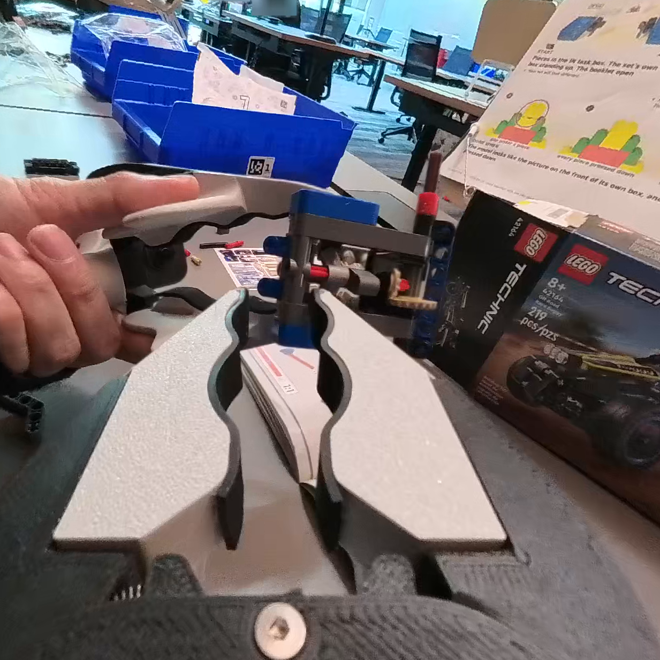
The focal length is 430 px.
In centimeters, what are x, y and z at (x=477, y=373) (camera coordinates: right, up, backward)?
(11.1, -3.4, -35.1)

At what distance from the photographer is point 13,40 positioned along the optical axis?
793mm

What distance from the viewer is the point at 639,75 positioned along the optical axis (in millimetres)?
409

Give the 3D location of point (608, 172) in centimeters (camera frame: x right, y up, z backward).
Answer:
(23.3, 13.4, -40.0)

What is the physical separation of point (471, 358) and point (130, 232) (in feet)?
0.88

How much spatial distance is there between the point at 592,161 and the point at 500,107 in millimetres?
125

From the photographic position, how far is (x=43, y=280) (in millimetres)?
142

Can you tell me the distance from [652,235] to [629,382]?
146mm

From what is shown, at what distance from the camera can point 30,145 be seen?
0.51 meters

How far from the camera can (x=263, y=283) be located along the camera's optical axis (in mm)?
159

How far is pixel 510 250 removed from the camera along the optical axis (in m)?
0.31

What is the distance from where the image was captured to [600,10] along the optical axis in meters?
0.45

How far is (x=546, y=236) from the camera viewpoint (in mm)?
294

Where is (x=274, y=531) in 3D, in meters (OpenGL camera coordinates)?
(-0.030, -0.103, -0.219)

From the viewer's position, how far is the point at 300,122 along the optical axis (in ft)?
1.88
